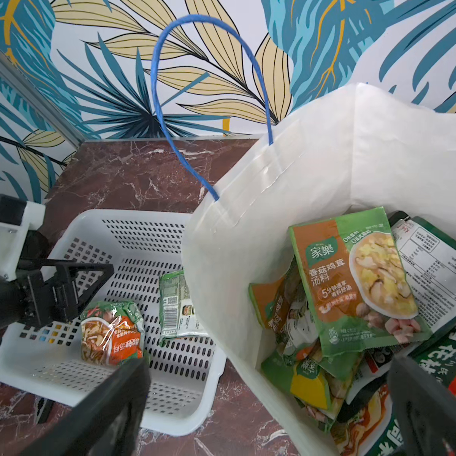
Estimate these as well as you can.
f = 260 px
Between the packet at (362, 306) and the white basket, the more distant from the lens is the white basket.
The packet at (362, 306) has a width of 11.6cm.
